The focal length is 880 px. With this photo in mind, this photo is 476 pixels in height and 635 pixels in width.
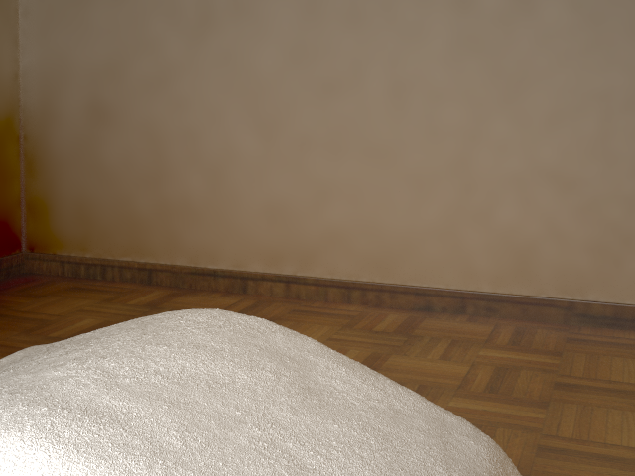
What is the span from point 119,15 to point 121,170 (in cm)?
69

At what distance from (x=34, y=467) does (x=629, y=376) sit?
227cm

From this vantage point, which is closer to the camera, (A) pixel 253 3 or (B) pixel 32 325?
(B) pixel 32 325

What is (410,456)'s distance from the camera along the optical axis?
1.13 m

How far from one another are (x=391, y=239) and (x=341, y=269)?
25 cm

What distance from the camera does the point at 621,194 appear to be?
10.6 feet

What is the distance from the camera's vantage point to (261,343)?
1.28 m

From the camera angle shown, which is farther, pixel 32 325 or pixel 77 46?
pixel 77 46

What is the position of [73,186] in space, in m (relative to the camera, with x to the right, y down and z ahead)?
(-1.13, -0.24, 4.01)

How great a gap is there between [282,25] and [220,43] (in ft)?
0.95

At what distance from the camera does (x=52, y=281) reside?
13.0ft

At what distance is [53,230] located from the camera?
4080 millimetres

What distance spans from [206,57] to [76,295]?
116cm

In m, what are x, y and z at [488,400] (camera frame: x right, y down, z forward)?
(0.48, 0.45, 2.53)

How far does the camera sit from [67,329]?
317 cm

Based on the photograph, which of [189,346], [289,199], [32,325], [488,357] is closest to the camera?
[189,346]

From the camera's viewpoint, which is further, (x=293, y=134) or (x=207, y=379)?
(x=293, y=134)

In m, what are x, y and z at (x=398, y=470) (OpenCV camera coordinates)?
(0.10, 0.28, 1.09)

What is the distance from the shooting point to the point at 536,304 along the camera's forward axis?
3389 mm

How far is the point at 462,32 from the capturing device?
10.9ft

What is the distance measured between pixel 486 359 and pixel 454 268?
630 millimetres

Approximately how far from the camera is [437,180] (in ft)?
11.3

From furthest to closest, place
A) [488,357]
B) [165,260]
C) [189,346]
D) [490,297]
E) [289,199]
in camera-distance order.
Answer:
1. [165,260]
2. [289,199]
3. [490,297]
4. [488,357]
5. [189,346]
